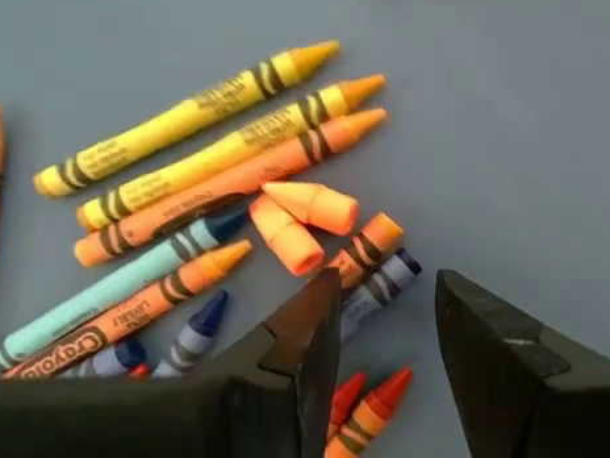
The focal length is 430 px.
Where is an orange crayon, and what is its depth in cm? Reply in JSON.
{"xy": [306, 149], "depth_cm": 11.1}
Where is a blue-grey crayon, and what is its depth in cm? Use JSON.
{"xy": [193, 340], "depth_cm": 11.3}
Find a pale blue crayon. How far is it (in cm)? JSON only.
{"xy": [205, 233], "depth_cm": 11.3}
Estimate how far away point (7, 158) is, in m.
0.123
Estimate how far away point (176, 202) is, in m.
0.113
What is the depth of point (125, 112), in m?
0.120
